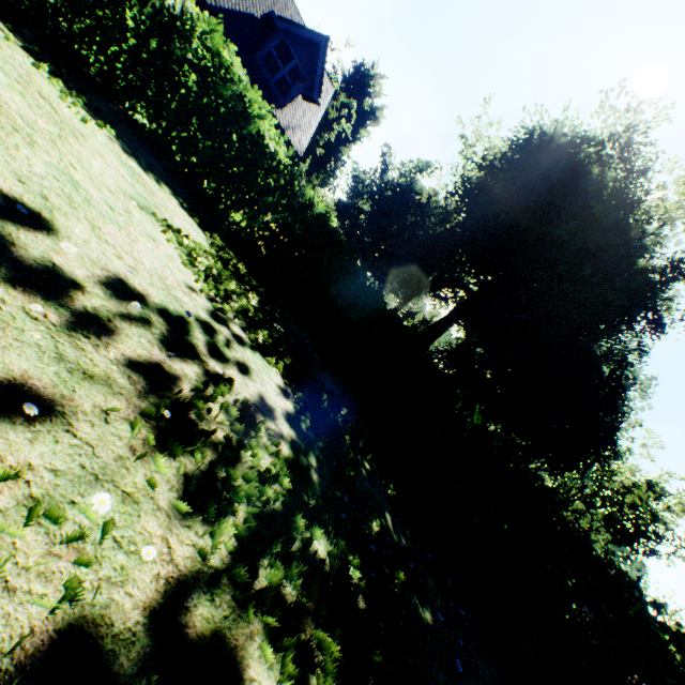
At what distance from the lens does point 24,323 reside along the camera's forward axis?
1.76 m

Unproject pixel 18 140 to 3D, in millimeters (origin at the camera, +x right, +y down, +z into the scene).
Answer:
(-2587, -1612, 2736)

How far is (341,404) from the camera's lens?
263 inches

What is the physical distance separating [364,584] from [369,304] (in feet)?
28.4

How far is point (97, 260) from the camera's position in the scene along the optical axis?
2.65m

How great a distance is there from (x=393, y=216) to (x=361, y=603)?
63326 millimetres

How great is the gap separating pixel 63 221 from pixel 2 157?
21.1 inches

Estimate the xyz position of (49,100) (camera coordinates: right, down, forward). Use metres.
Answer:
(-3.27, -2.71, 3.83)

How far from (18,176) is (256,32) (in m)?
17.0

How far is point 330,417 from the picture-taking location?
5336mm

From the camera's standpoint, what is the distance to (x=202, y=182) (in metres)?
7.06

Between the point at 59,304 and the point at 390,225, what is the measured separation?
62.5 m

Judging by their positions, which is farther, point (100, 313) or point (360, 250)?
point (360, 250)

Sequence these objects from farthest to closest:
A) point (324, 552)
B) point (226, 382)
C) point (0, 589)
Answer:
point (226, 382)
point (324, 552)
point (0, 589)

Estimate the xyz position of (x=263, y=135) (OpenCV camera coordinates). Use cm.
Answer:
(-168, -442, 731)

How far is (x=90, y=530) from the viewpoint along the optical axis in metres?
1.38

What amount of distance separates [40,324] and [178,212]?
4276 mm

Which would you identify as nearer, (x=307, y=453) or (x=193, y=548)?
(x=193, y=548)

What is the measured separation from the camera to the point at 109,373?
202 centimetres

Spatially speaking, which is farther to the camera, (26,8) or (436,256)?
(436,256)

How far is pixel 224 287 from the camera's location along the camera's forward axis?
5.04 meters

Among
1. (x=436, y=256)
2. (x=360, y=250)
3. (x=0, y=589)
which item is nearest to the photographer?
(x=0, y=589)

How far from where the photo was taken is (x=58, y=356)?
5.91 feet
